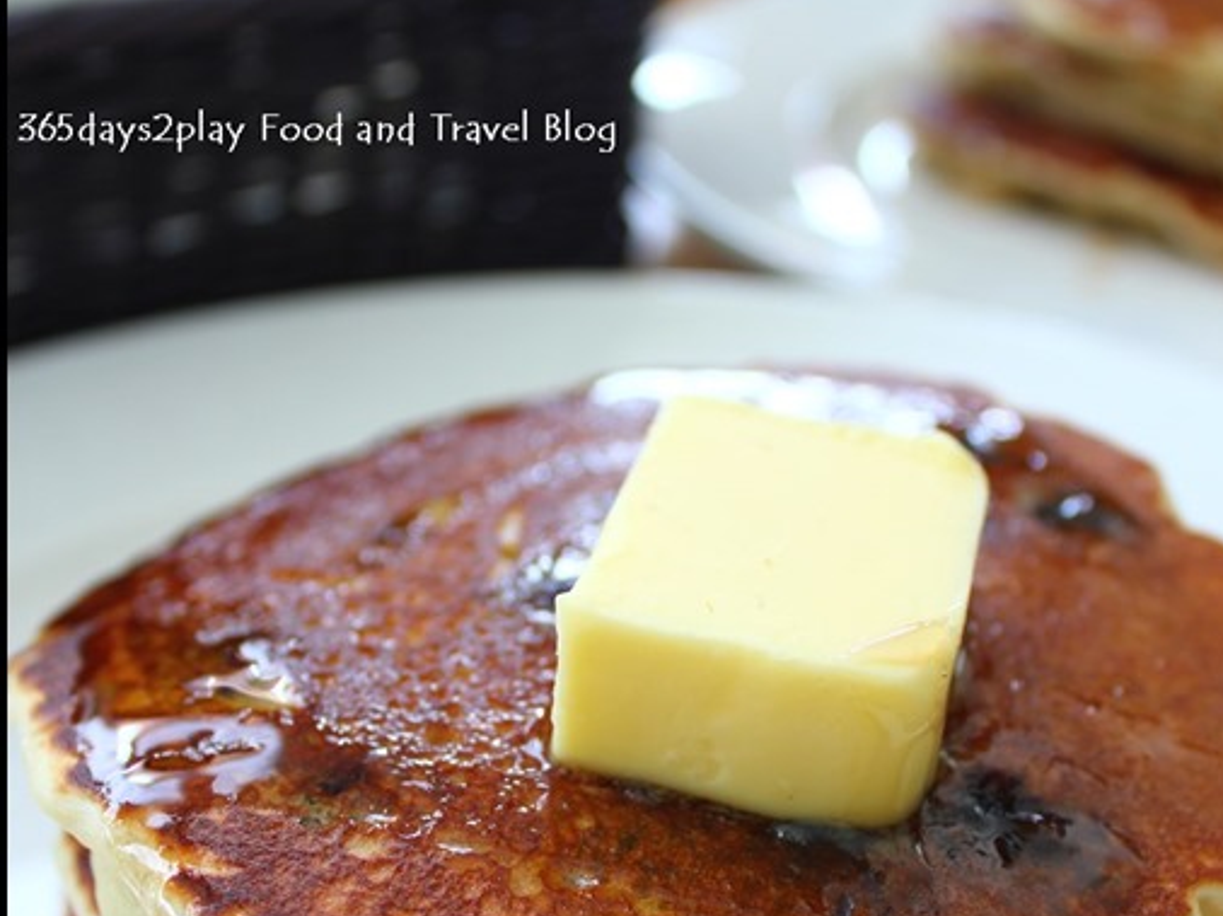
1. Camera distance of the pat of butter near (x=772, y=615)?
The depth is 27 centimetres.
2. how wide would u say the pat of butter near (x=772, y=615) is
About 4 centimetres, judging by the image.
